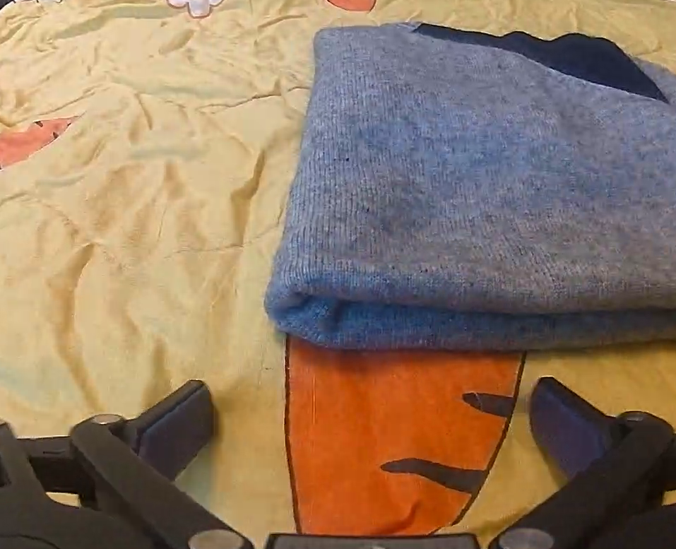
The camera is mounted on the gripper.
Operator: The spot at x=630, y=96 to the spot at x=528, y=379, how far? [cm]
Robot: 15.9
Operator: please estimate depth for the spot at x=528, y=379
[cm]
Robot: 15.2
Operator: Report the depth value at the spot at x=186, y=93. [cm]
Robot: 31.9
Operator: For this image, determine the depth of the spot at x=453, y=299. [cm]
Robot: 15.1
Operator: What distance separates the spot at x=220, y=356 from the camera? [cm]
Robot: 16.3
